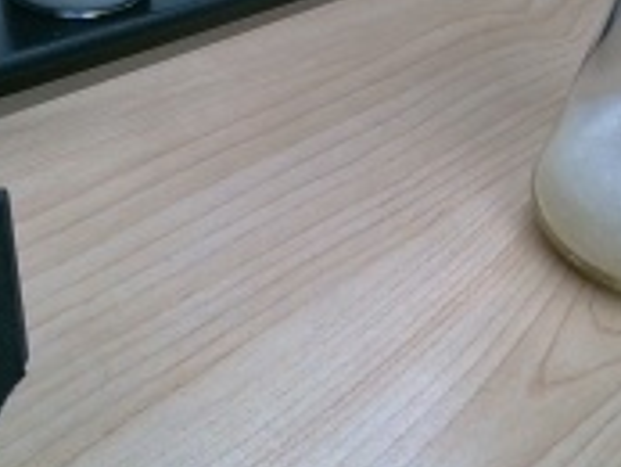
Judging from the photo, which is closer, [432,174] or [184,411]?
[184,411]

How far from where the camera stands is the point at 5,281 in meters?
0.088

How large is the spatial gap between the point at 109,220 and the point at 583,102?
0.146 meters

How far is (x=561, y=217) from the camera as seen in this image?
0.240 m

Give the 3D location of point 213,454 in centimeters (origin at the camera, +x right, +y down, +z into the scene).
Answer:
(-2.2, 4.9, 17.8)

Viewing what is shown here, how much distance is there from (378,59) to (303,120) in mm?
61

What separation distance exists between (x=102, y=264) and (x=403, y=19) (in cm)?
20.4

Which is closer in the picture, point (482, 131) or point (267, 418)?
point (267, 418)

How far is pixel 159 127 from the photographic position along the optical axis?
0.270 meters

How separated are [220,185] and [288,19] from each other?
0.127 meters

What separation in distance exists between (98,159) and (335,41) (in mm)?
129

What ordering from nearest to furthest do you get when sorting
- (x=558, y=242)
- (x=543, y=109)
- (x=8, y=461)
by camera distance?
(x=8, y=461) < (x=558, y=242) < (x=543, y=109)

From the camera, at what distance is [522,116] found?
0.997ft

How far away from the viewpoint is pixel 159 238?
0.751ft

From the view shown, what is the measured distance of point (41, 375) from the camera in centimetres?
18.9

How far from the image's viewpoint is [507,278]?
0.234 metres

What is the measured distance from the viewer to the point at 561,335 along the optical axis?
218mm

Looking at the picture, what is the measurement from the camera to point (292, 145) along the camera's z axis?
27.2cm

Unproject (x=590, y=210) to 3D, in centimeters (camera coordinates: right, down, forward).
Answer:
(8.3, -0.7, 23.1)

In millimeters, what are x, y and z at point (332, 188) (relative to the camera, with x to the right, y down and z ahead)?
(7, -15, 256)

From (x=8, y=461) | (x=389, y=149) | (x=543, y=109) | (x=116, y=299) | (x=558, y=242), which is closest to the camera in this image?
(x=8, y=461)

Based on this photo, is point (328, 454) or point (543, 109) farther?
point (543, 109)

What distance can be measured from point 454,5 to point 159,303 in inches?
9.40
